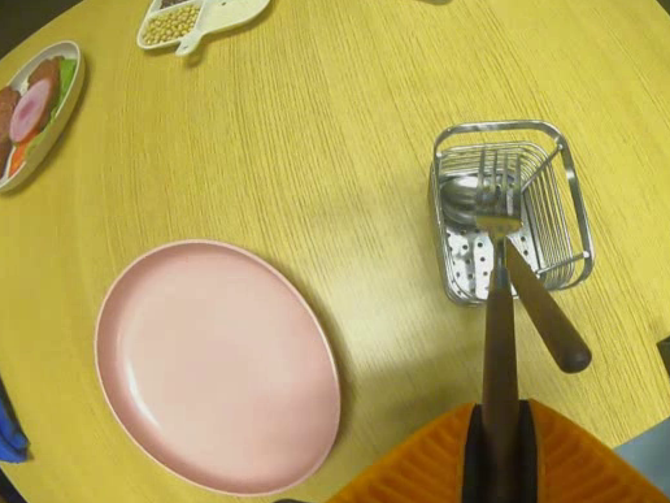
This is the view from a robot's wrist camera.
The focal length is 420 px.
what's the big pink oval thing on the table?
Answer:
It's an empty pink plate.
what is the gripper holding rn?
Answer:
a fork with a brown handle
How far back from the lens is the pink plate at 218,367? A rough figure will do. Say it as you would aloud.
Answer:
Eleven inches
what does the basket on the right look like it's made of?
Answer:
It looks like shiny metal wire with a perforated metal base.
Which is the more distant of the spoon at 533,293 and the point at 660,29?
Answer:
The point at 660,29
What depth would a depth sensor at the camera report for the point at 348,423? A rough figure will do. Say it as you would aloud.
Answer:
Eleven inches
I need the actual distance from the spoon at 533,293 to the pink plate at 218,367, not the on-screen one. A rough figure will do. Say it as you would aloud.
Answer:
Nine inches
